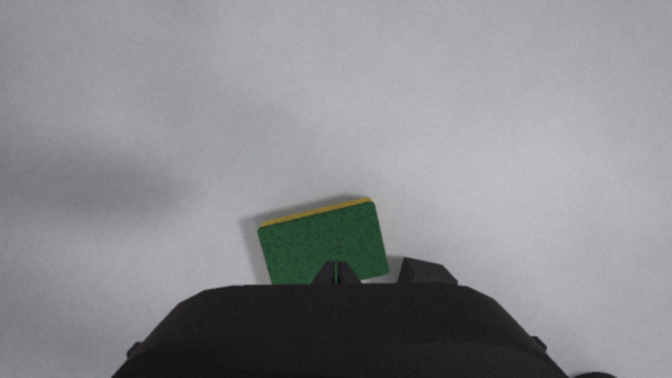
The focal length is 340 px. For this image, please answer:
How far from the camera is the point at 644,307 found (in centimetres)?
34.0

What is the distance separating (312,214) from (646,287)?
13.48 inches

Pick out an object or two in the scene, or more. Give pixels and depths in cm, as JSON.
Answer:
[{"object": "sponge", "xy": [322, 242], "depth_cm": 28.7}]

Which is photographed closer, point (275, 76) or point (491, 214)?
point (275, 76)

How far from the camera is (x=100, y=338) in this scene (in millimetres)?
320

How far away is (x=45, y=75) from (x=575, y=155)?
1.547 feet

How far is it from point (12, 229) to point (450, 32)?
1.393 feet

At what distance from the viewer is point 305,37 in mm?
287

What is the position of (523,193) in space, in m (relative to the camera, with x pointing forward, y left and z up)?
(0.316, -0.176, -0.004)

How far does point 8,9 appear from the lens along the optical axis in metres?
0.27

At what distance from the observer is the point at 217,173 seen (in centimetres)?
30.1

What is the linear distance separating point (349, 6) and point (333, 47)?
0.04 m

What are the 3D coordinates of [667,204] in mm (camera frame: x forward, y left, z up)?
(324, -319, -15)

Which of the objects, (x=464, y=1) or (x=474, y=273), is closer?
(x=464, y=1)

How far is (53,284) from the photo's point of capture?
0.31 m

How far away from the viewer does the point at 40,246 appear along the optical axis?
0.30 meters

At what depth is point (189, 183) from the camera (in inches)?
11.86
